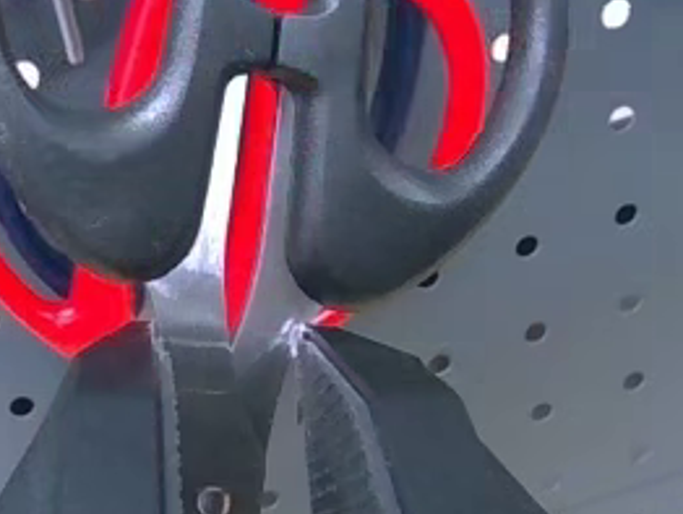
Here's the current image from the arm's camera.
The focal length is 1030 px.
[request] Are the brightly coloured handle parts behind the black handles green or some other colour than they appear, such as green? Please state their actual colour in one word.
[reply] Red
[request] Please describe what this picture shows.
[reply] The picture shows black-handled scissors in front of red handles, against a grey board with round holes.
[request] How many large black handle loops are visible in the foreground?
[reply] Two loops
[request] How much farther off is pixel column 606, row 35 than the small black scissors at pixel column 235, row 3 (inches)? Round it.
[reply] About 5 in.
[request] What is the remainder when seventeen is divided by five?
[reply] The remainder is two.
[request] Quick sanity check: pixel column 228, row 452 more than 2.3 in out from the camera?
[reply] Yes.
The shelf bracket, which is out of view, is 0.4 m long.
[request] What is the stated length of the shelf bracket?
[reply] 0.4 m
